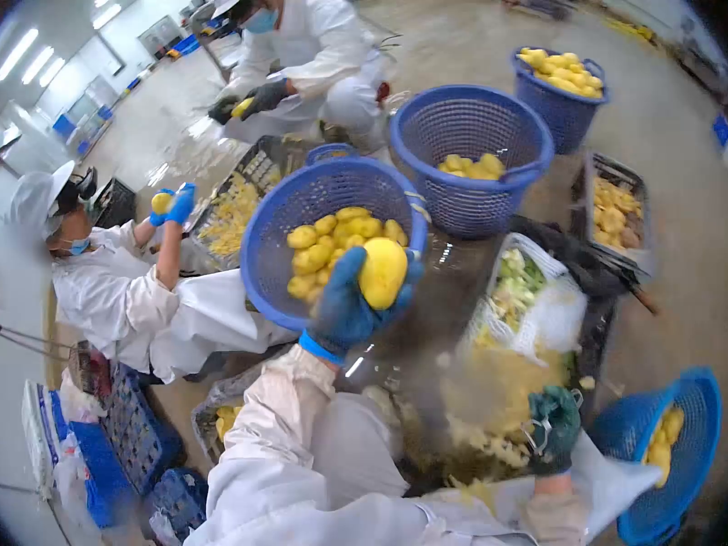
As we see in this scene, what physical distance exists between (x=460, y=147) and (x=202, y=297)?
0.939m

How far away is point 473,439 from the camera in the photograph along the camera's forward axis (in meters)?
0.421

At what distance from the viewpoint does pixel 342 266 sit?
1.124 ft

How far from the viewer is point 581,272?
50.4 centimetres

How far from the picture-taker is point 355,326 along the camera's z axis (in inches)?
14.07

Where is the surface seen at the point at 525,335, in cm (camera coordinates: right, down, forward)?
(35.2, 13.4, 52.7)

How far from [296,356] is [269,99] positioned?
0.684m

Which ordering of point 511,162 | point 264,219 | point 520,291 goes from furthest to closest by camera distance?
1. point 511,162
2. point 264,219
3. point 520,291

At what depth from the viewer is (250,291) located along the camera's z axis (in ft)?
2.141

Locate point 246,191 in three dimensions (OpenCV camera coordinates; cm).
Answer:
(-42.6, -29.7, 92.3)

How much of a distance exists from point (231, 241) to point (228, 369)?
558mm

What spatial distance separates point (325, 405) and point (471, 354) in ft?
1.296

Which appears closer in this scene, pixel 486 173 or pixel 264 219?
pixel 264 219

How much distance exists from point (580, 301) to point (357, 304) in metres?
0.527

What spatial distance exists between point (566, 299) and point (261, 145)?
110.5cm

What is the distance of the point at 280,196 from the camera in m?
0.738

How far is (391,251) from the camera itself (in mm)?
344

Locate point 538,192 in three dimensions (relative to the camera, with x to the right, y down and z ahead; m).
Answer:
(0.575, -0.269, 0.770)

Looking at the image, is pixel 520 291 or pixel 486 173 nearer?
pixel 520 291

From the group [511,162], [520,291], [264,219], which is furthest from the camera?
[511,162]

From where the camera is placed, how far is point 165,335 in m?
0.571

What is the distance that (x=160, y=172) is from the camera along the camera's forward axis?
21.218 ft
